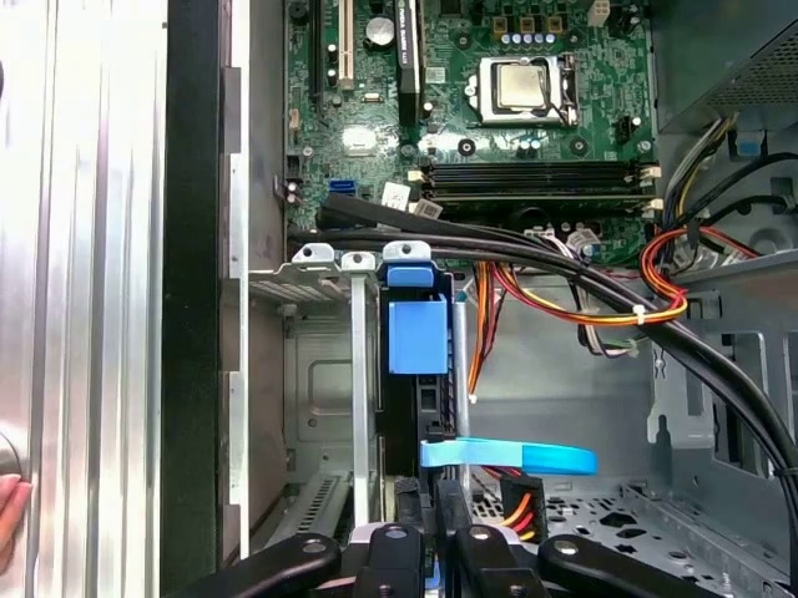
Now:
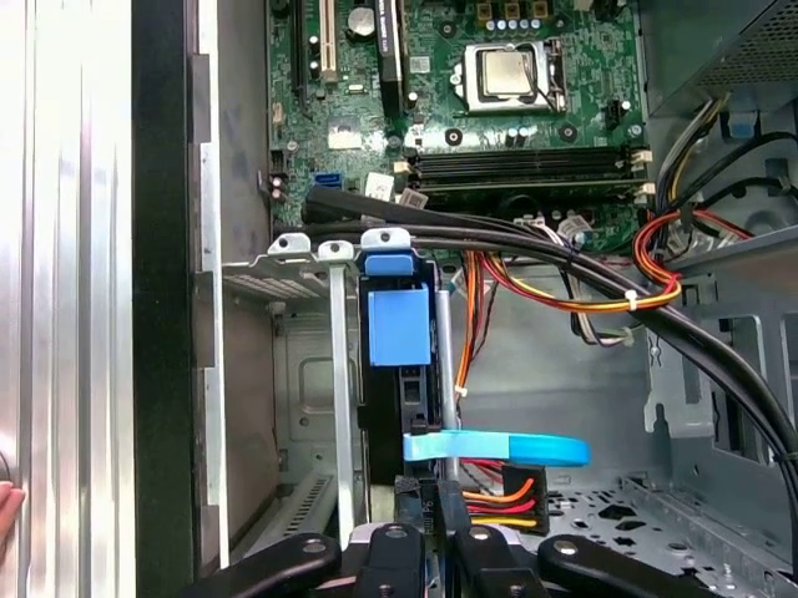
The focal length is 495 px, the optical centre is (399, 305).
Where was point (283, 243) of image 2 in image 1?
[307, 252]
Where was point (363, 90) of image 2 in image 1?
[379, 98]
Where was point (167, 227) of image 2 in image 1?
[198, 235]
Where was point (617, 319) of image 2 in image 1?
[623, 331]
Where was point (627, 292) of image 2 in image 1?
[635, 306]
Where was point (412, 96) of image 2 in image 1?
[427, 106]
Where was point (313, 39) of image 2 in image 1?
[331, 47]
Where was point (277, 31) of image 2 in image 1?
[295, 38]
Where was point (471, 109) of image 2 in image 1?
[485, 120]
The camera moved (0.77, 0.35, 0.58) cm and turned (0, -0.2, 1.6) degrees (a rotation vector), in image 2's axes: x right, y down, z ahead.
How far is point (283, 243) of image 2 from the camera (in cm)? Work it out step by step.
In image 1: (307, 252)
Lens distortion: small
Corrected for the turn = (307, 252) rotated by (0, 0.2, -1.6) degrees = (307, 255)
Disparity in x = 307 - 283 = 24 px
Pixels from centre = 307 - 399 = -92 px
Depth = (focal length * move right - pixels from centre * move ahead) / disparity = (495 * 0.77 - (-92) * 0.58) / 24 = (381.15 - (-53.36)) / 24 = 434.51 / 24 = 18.1 cm
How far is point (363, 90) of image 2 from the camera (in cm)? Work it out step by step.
In image 1: (379, 98)
Lens distortion: small
Corrected for the turn = (379, 98) rotated by (0, 0.2, -1.6) degrees = (375, 99)
Disparity in x = 375 - 363 = 12 px
Pixels from centre = 375 - 399 = -24 px
Depth = (focal length * move right - pixels from centre * move ahead) / disparity = (495 * 0.77 - (-24) * 0.58) / 12 = (381.15 - (-13.92)) / 12 = 395.07 / 12 = 32.9 cm
